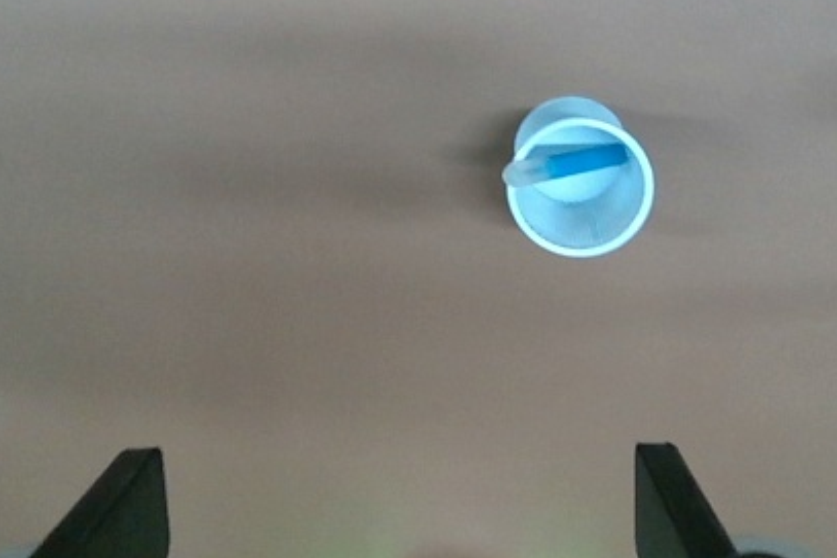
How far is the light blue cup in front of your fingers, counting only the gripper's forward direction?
38.6 cm

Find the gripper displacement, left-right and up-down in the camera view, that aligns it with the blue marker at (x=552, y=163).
7.7 cm to the right, then 2.3 cm up

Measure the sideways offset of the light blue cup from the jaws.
10.7 cm to the right

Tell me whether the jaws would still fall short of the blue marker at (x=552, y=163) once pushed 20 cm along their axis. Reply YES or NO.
YES

